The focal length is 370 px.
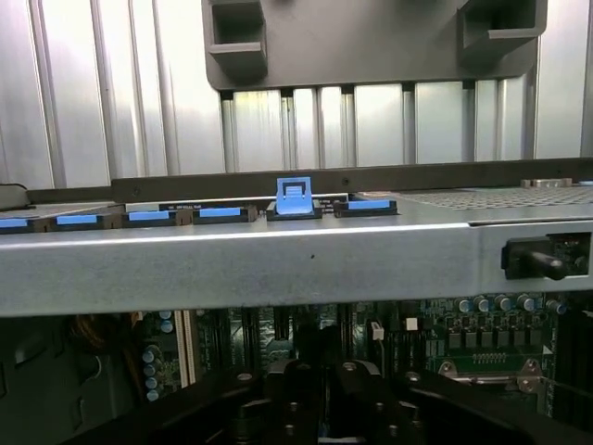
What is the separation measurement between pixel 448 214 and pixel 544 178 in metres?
0.178

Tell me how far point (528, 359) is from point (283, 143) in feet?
0.721

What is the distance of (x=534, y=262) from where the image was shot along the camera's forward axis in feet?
0.255

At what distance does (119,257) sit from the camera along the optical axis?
8.1 cm

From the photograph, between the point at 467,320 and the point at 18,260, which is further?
the point at 467,320

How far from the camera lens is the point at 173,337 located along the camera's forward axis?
24.4 cm

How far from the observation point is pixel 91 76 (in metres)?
0.244

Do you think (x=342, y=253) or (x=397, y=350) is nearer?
(x=342, y=253)

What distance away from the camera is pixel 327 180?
0.232 meters

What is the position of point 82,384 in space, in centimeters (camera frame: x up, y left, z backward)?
(-8.4, 11.4, -19.3)

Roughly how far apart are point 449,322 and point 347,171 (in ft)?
0.394

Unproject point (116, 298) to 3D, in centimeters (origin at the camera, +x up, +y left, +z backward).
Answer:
(-1.6, 4.1, -8.3)

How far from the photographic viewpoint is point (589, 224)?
3.14 inches

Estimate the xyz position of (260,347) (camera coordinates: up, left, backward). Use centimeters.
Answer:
(-8.1, 2.3, -24.5)

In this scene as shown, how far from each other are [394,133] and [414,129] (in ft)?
0.046

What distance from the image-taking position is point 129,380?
0.240m

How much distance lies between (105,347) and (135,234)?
11.9 cm

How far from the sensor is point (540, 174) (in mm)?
229

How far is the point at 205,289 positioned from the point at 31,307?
4.1cm

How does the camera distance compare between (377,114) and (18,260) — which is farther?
(377,114)

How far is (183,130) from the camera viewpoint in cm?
24.8
